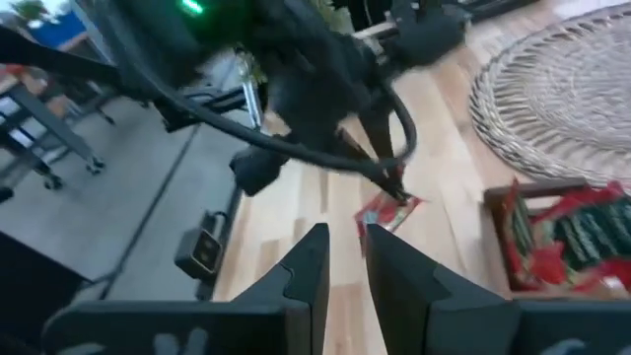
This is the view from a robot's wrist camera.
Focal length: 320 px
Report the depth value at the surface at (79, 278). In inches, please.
About 72.3 in
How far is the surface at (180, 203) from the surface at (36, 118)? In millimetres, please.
About 1777 mm
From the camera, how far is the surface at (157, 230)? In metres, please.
About 1.885 m
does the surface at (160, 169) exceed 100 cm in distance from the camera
Yes
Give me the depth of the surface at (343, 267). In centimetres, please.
About 32.7 cm
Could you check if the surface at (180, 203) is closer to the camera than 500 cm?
Yes
